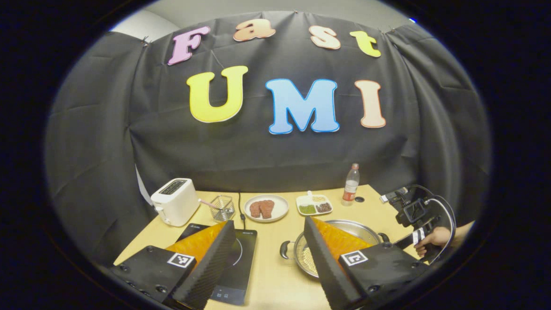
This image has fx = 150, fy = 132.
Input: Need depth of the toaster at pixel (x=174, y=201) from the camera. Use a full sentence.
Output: Seen from the camera, the toaster at pixel (x=174, y=201) lies at a depth of 47.0 centimeters.
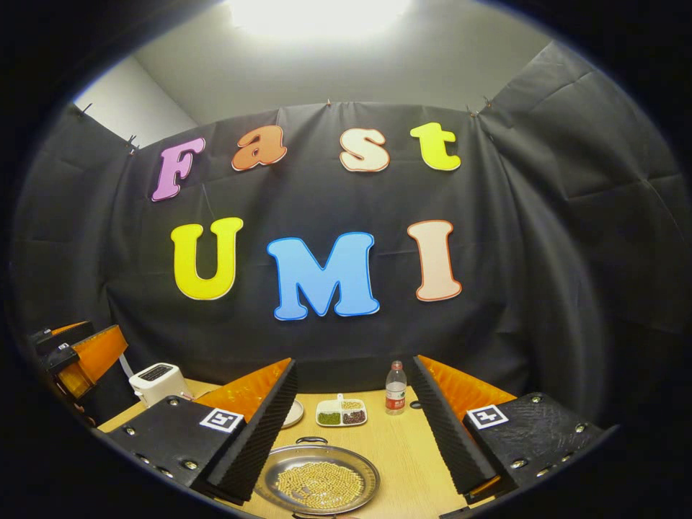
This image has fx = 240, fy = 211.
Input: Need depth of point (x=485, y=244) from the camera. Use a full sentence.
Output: Seen from the camera, point (x=485, y=244) lies at a depth of 77.9 centimeters.
